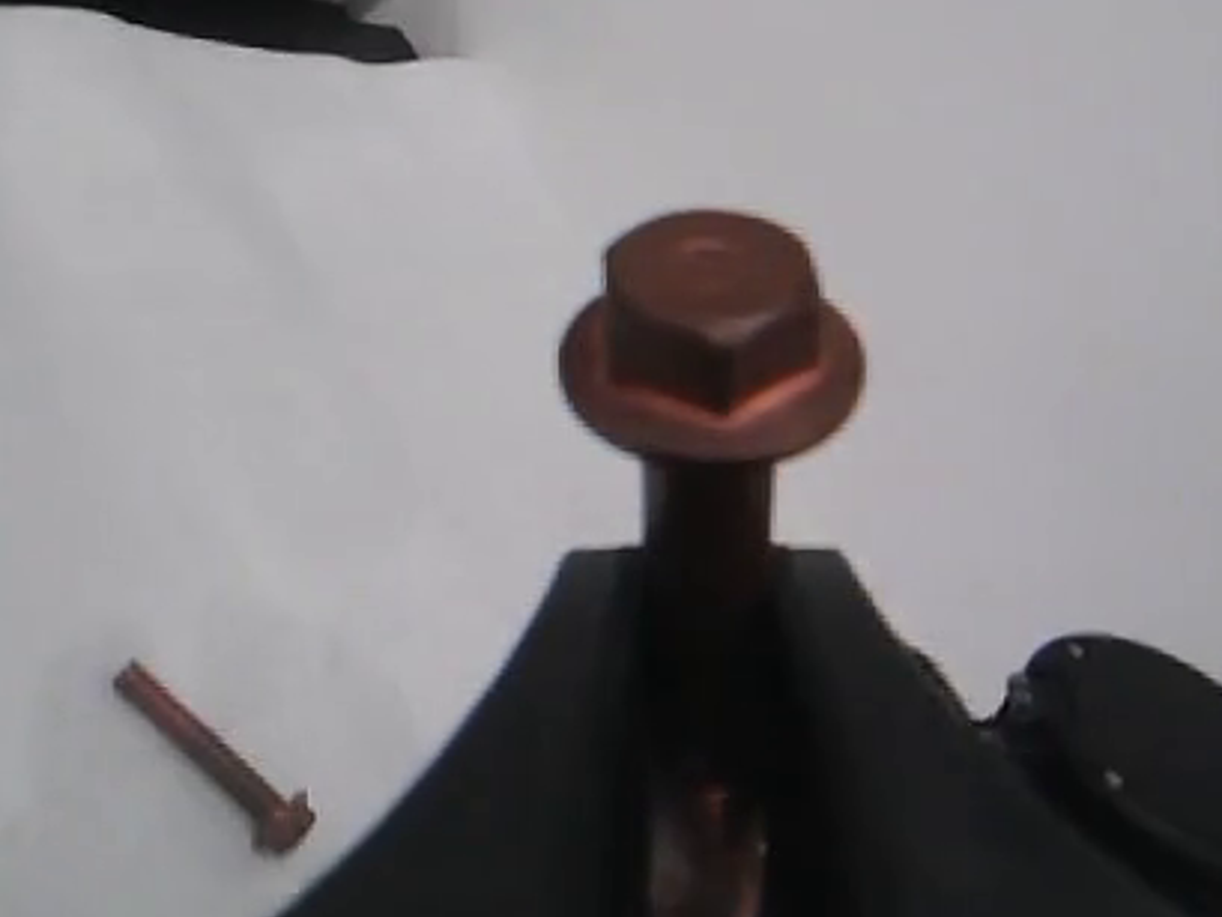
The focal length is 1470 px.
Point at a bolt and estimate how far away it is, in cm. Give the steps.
Location: (285, 819)
Edge pixels: (126, 665), (301, 840)
Apparent span = √((301 − 126)² + (840 − 665)²) = 247 px
Real span ≈ 7.3 cm
Distance = focal length × real span ÷ apparent span = 1470 × 7.3 ÷ 247 = 43.4 cm
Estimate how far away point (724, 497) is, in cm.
9.8
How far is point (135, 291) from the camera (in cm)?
54.2
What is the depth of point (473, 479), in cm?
63.4
